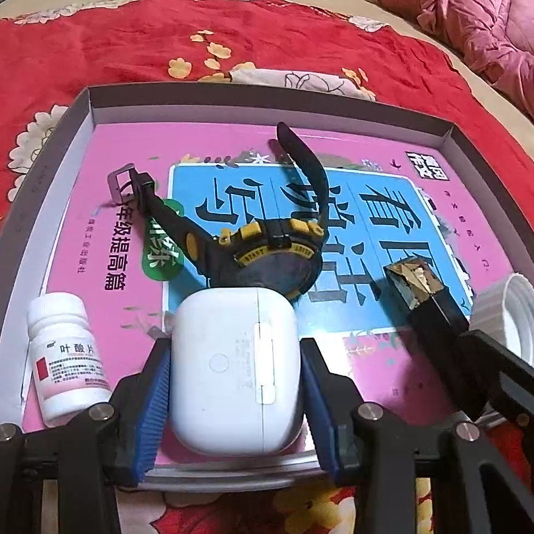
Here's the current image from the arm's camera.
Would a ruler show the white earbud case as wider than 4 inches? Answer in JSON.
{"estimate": false}
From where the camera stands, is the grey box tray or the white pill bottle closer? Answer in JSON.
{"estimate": "white pill bottle"}
